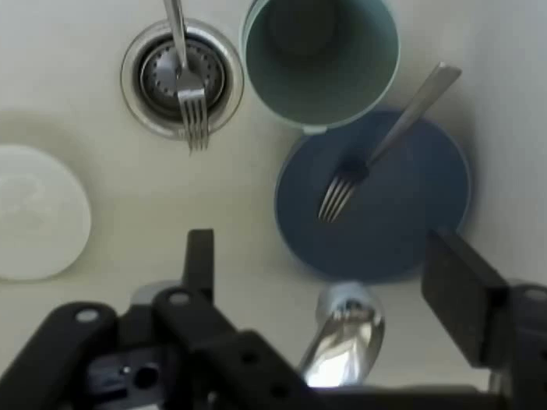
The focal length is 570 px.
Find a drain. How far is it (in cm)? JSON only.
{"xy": [162, 83], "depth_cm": 52.8}
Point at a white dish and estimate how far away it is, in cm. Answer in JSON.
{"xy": [16, 215], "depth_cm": 53.8}
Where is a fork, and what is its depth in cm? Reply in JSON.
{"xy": [388, 143], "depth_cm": 47.5}
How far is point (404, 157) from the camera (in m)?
0.50
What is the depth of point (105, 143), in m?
0.55
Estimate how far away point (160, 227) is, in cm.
57.3
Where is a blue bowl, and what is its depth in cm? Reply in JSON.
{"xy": [408, 215], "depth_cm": 51.8}
